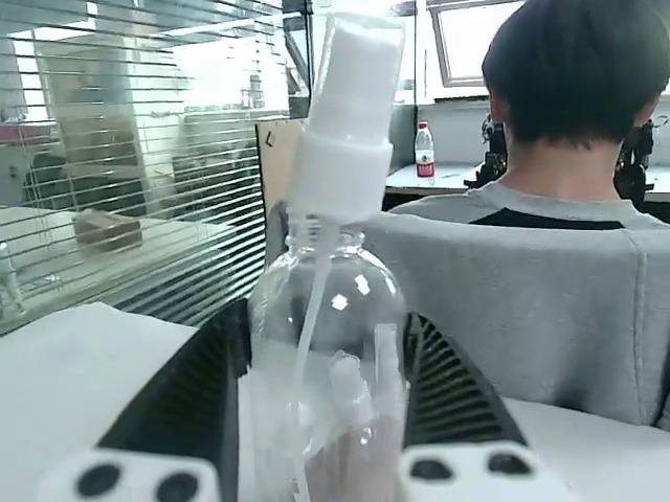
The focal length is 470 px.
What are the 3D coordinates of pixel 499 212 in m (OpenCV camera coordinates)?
(0.162, -0.041, 0.498)

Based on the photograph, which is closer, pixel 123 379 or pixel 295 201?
pixel 295 201

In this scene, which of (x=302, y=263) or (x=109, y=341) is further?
(x=109, y=341)

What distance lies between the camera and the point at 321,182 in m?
0.116

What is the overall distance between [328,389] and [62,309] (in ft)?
2.487

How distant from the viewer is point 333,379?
12.9cm

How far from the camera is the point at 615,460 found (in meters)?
0.404

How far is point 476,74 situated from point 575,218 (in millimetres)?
1347

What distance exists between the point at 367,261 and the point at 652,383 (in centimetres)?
40.6

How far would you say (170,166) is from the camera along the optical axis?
90.0 centimetres

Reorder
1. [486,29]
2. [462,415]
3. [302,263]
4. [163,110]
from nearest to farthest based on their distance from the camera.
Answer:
1. [462,415]
2. [302,263]
3. [163,110]
4. [486,29]

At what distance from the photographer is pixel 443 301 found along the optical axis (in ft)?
1.534

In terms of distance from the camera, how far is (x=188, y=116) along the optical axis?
918 mm

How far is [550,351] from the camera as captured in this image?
43.8 cm

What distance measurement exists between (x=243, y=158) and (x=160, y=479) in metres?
1.015

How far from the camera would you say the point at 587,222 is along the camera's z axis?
467mm

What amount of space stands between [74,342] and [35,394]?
0.400ft

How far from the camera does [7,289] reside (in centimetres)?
67.0

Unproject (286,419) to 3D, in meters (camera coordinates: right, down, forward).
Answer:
(-0.017, 0.047, 0.133)

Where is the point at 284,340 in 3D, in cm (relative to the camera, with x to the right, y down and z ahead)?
(-1.7, 2.4, 12.8)

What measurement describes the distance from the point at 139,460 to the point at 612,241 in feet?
1.345

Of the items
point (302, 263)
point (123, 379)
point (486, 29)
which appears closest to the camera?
point (302, 263)

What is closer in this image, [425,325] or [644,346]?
[425,325]
